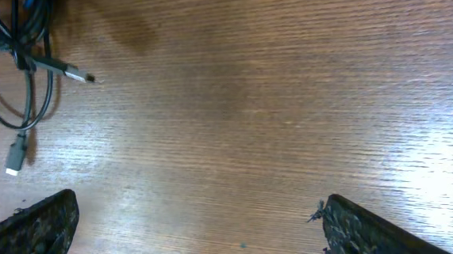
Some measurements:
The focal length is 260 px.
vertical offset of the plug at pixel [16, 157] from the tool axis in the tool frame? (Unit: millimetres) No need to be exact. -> 62 down
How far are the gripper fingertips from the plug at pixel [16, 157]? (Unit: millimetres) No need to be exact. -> 214
